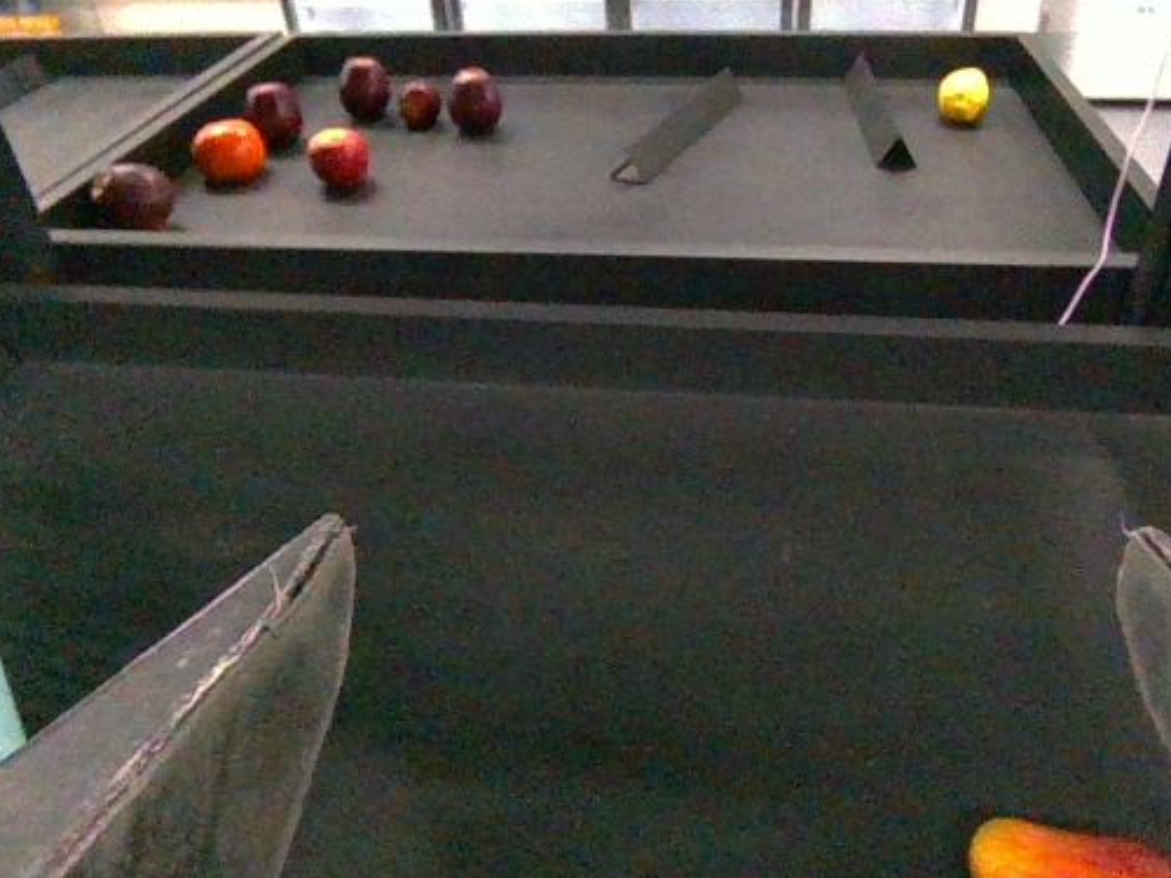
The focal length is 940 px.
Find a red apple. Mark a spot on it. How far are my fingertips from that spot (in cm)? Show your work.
Where the fingertips would meet: pixel (731, 558), depth ≈ 10.0 cm
Red apple: pixel (338, 151), depth ≈ 111.0 cm
Forward = object depth − fingertip depth = 111.0 − 10.0 = 101.0 cm
Right of the fingertips ≈ -39.0 cm
Down from the fingertips ≈ -25.8 cm
Straight-line distance = √(forward² + right² + down²) = √(101.0² + (-39.0)² + (-25.8)²) = 111.3 cm
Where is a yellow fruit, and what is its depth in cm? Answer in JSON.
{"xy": [963, 90], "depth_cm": 125.8}
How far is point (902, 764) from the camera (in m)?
0.495
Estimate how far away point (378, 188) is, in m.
1.129
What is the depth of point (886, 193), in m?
1.083
